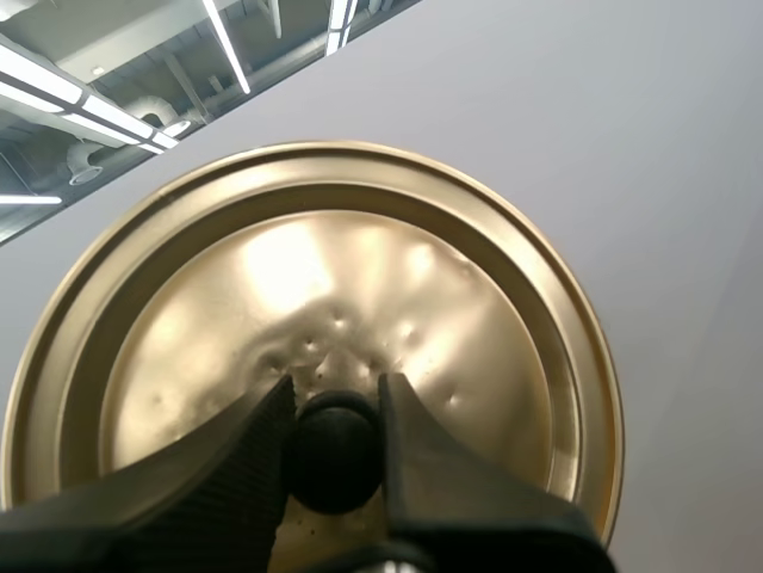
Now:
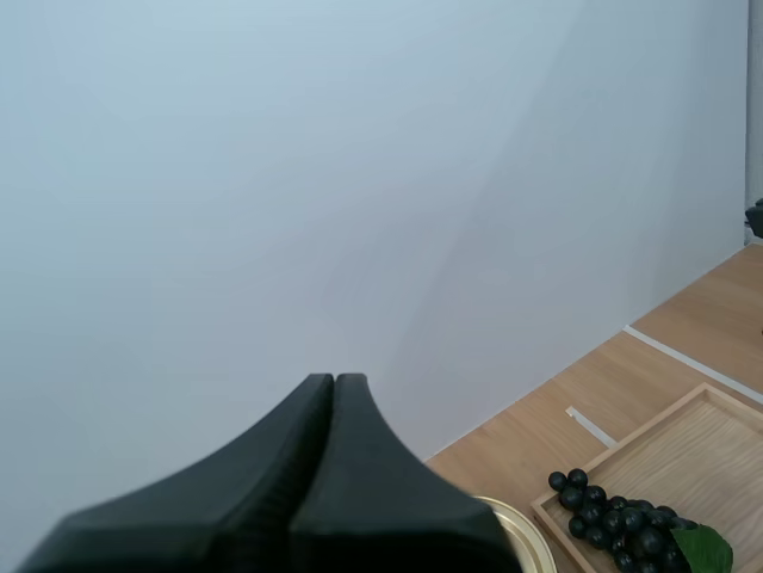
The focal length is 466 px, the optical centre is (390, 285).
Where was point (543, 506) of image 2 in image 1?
out of view
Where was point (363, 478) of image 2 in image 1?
on the gripper
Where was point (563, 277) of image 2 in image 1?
out of view
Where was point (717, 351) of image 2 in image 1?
out of view
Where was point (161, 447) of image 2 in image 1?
out of view
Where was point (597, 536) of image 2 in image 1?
out of view
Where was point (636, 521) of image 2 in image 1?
out of view
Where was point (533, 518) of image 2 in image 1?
out of view
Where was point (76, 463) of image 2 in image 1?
out of view
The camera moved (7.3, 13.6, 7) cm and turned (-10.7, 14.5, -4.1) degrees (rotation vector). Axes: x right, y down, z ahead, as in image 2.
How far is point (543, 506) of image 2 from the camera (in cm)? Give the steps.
In image 1: out of view, so can't triangulate
Depth by eye ≈ 50.7 cm
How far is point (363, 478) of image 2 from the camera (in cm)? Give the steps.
In image 1: it moves with the camera, so can't triangulate
Depth by eye ≈ 6.7 cm
